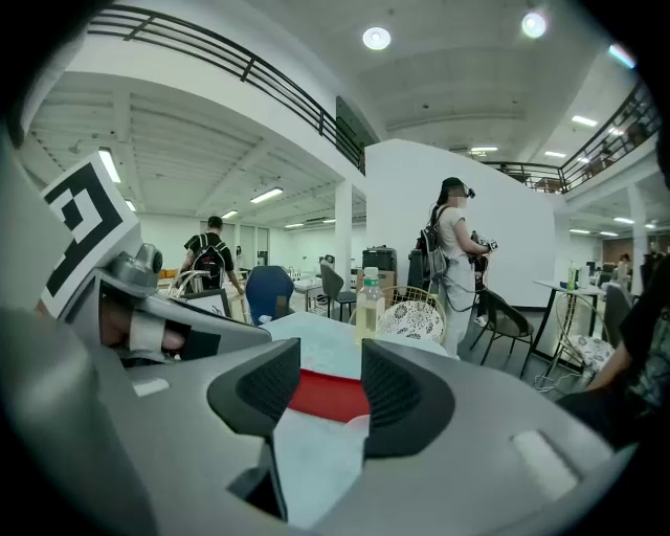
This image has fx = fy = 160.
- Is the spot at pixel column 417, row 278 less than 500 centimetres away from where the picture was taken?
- Yes.
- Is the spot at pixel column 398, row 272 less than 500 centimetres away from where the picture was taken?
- Yes.
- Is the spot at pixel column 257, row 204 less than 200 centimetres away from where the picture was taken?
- No.
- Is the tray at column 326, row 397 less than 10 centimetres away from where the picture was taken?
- No.
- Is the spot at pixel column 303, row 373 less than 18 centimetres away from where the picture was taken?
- No.
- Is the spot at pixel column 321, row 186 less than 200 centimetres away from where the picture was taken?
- No.
